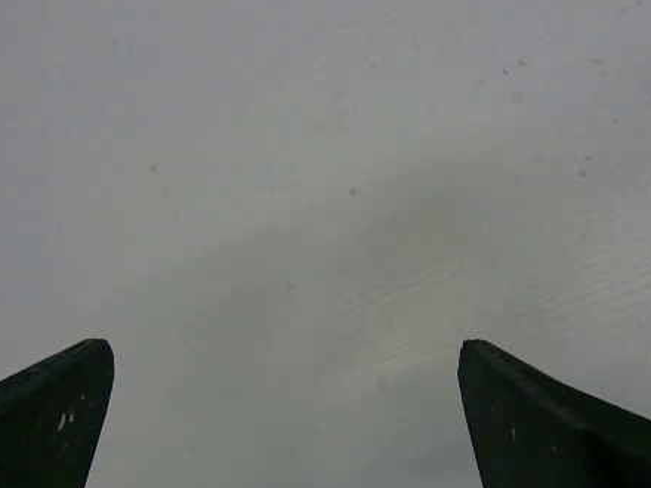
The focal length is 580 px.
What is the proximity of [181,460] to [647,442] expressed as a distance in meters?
0.258

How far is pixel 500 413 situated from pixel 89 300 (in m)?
0.278

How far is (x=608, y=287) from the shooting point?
0.234 m

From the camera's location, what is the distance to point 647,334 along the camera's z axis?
0.739 feet

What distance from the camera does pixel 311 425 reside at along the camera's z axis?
0.879ft

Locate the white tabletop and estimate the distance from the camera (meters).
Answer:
(346, 148), 0.290 meters

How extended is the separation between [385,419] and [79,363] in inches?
6.38

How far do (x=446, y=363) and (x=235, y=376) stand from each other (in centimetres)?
10.6

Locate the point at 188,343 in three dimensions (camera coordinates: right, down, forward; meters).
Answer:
(-0.073, 0.053, 0.302)

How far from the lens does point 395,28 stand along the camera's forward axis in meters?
0.293

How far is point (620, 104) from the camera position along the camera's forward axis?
24.7 centimetres

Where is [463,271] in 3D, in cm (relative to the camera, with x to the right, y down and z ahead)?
(6.1, 1.2, 25.7)

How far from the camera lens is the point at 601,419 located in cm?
8.9

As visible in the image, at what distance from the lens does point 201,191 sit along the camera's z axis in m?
0.318

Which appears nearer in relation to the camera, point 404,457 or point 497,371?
point 497,371

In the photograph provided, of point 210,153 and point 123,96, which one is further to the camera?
point 123,96

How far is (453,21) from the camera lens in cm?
28.3

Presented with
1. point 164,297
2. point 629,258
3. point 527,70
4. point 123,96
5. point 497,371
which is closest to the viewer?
point 497,371
